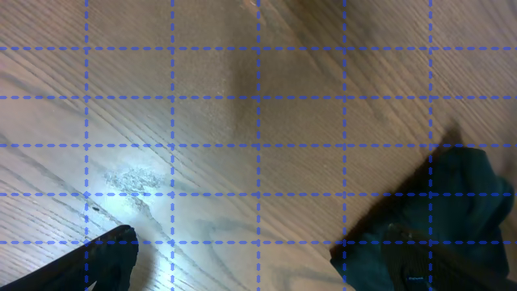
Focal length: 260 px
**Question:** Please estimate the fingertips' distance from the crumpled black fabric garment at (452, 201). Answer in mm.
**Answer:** 320

